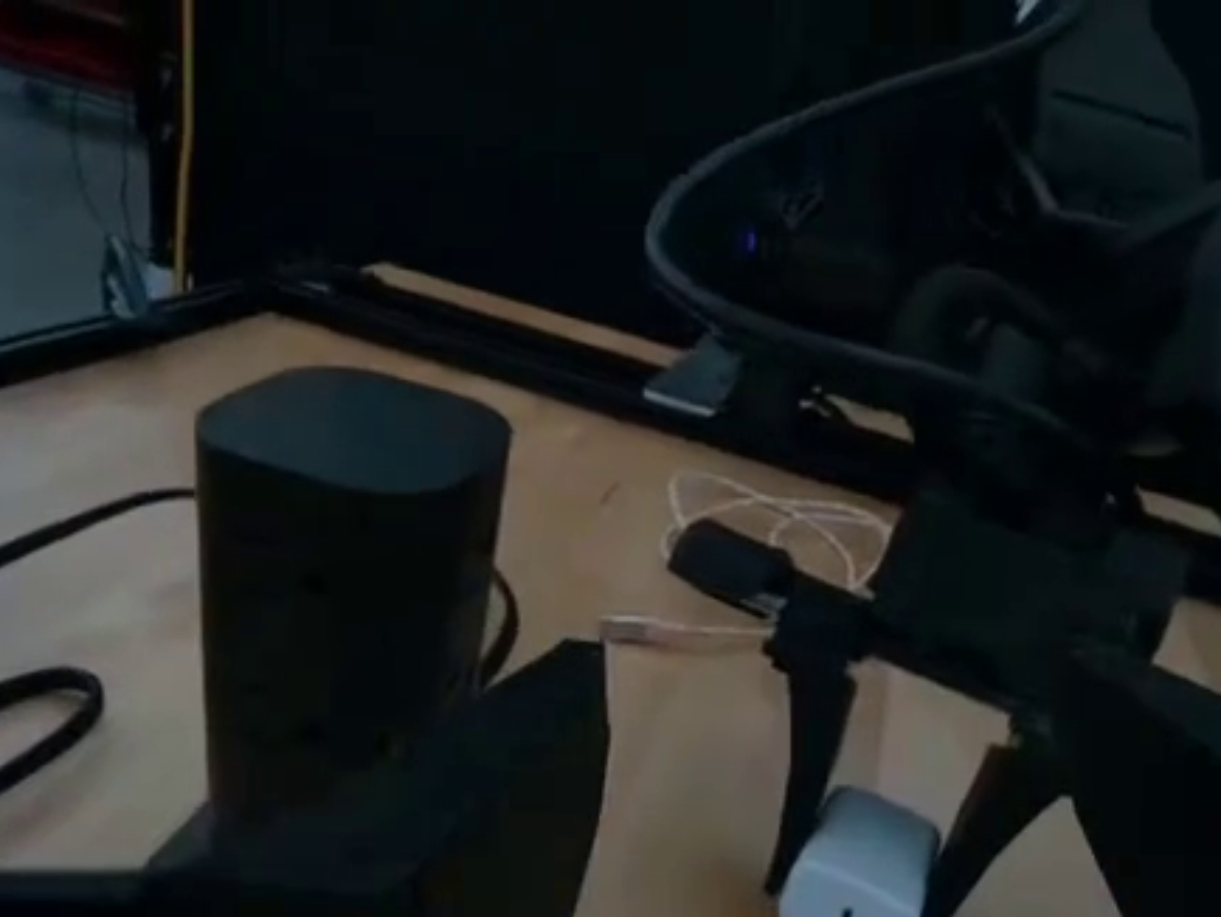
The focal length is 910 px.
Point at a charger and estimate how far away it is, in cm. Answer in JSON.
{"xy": [856, 884], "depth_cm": 26.8}
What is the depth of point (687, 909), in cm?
29.2
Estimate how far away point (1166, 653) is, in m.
0.516
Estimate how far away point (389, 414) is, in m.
0.208
